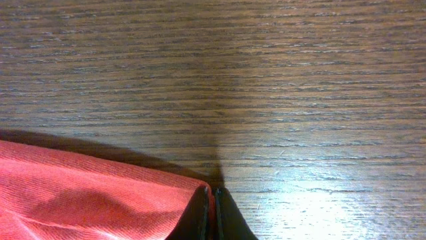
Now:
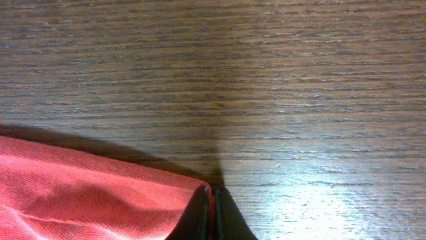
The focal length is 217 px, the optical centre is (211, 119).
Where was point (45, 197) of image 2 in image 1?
[46, 200]
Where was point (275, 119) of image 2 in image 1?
[274, 127]
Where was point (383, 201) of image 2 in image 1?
[381, 207]
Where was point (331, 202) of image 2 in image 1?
[330, 208]
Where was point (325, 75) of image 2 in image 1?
[323, 84]
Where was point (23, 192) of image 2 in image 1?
[25, 196]
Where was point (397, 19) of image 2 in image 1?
[392, 30]
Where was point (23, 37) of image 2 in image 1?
[27, 47]
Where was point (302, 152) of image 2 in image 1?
[300, 159]
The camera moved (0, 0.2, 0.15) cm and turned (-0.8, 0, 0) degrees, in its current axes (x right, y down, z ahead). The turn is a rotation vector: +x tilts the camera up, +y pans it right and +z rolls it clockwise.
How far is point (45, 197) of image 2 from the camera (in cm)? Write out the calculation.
In image 1: (46, 200)
Lens distortion: small
Without the rotation = (46, 200) rotated by (0.8, 0, 0) degrees = (47, 197)
Disparity in x = 47 - 45 = 2 px, too small to triangulate
Estimated depth ≈ 10.5 cm
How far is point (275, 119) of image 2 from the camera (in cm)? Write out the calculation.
In image 1: (274, 127)
Lens distortion: small
Without the rotation = (274, 127) rotated by (0.8, 0, 0) degrees = (274, 124)
Disparity in y = 124 - 119 = 5 px, too small to triangulate
Estimated depth ≈ 8.9 cm
